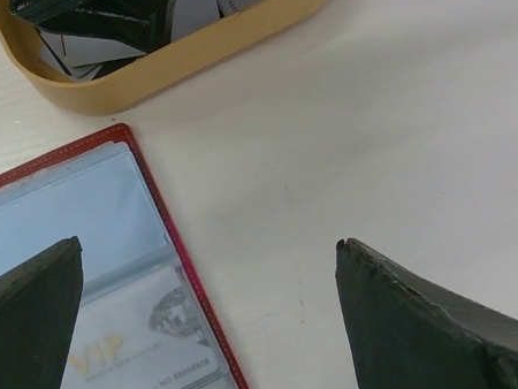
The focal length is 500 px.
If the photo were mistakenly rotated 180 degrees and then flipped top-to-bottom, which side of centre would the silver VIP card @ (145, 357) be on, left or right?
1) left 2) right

2

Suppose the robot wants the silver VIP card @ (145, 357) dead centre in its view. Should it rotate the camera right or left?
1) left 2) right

1

